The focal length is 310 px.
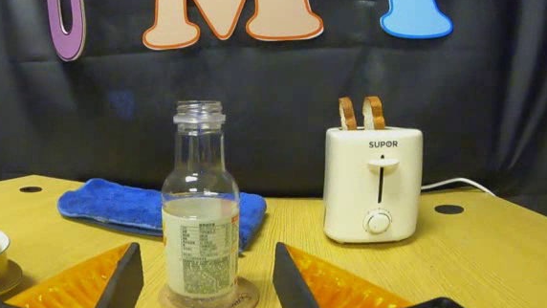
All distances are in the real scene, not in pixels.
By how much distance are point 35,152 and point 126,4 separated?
0.538m

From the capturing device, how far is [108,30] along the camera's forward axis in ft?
1.894

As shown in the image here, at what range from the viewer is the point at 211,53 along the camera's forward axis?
56.1 centimetres

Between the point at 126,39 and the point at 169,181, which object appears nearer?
the point at 169,181

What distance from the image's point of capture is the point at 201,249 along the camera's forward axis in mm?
211

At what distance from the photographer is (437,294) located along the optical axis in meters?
0.240

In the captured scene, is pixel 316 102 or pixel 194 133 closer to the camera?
pixel 194 133

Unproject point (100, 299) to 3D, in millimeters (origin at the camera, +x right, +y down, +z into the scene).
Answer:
(-60, 65, 88)

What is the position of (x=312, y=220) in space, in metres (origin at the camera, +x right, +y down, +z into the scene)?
(0.066, 0.125, 0.493)

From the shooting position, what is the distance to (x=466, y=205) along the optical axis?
1.605 feet

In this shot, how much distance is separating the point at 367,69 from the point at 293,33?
16.4 cm

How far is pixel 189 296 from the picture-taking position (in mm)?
219

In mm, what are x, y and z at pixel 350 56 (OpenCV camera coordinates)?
(153, -203, 543)

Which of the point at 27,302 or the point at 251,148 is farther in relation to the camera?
the point at 251,148

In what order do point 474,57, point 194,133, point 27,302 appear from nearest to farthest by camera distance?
1. point 27,302
2. point 194,133
3. point 474,57

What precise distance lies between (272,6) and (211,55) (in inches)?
6.55

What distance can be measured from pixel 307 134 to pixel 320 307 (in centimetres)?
50.1

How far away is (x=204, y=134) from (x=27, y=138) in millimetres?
789

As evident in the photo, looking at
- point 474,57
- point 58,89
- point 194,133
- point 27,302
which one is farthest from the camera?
point 58,89

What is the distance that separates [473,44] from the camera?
0.508m

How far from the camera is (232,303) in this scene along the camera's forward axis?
0.792ft

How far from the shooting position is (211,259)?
0.215 m

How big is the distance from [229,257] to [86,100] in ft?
2.043
